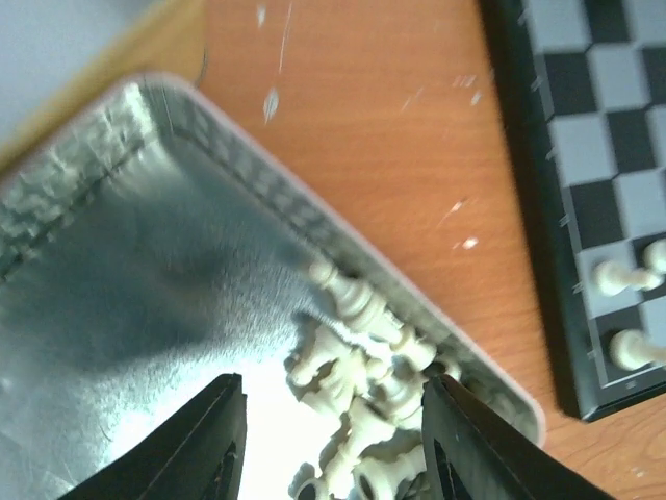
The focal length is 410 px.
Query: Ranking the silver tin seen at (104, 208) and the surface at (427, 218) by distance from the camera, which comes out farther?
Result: The surface at (427, 218)
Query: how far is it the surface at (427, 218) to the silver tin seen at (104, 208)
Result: Approx. 132 millimeters
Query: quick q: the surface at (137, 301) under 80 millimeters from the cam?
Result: No
